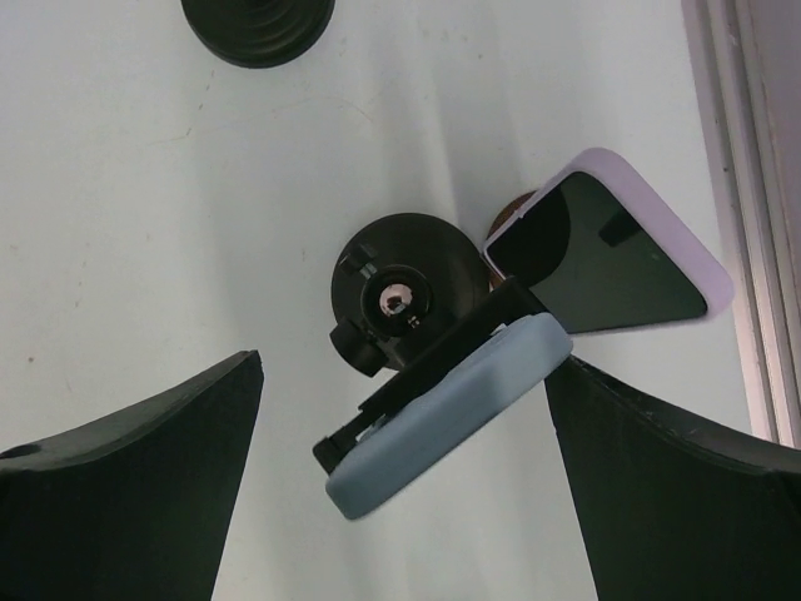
**Compare the ribbed black knob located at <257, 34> and the light blue case located at <518, 357>: which one is farther from the gripper's fingertips?**
The ribbed black knob

**With a forward move of 3 centimetres, do the fingertips end up beyond where they'd be level with the phone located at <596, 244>? Return a boolean.**
False

**With the ribbed black knob as the reference, is the phone to its left or right in the image?**
Right

**In this photo, which way must the light blue case located at <518, 357> travel vertically to reach the phone: up or down?**
Up

